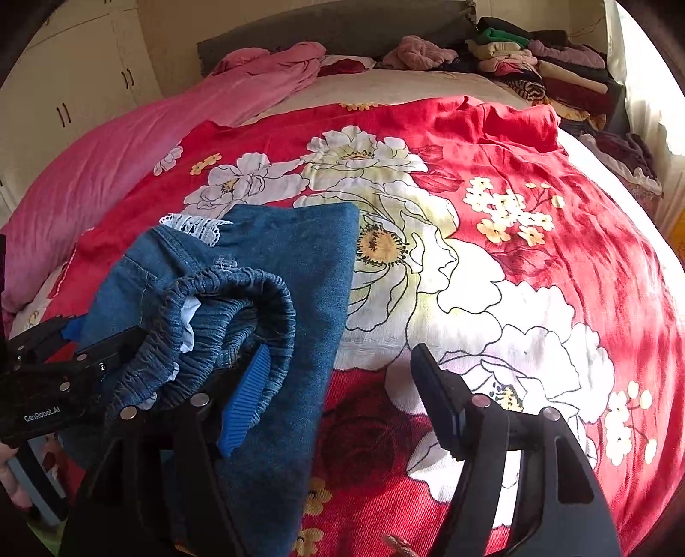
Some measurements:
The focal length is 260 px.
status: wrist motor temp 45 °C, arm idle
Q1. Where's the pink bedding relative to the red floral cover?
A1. The pink bedding is to the left of the red floral cover.

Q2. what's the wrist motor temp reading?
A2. The wrist motor is at 45 °C.

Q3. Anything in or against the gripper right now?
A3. Bunched blue denim, at the left gripper

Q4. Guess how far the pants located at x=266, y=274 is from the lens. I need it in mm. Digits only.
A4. 119

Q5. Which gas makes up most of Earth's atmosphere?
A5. Nitrogen

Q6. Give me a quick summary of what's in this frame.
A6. A bedroom seen from a gripper camera, with denim clothing on a bed with red floral bedding and piles of clothes at the back.

